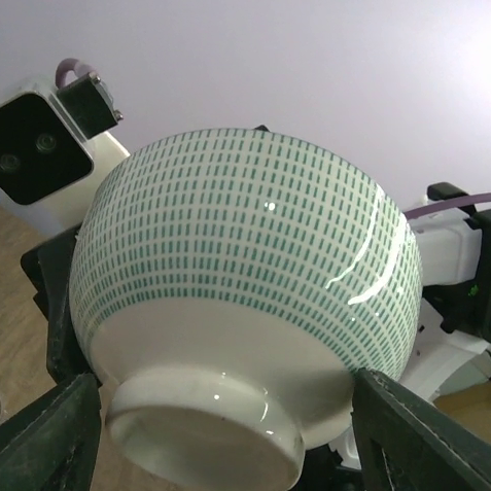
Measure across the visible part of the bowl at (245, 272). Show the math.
Physical size ≈ 9.3 cm
Opposite edges: (71, 310), (418, 310)
Size in the image = 418 - 71 = 347 px
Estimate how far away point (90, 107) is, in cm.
17.2
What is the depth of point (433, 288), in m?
0.365
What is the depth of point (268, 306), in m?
0.084
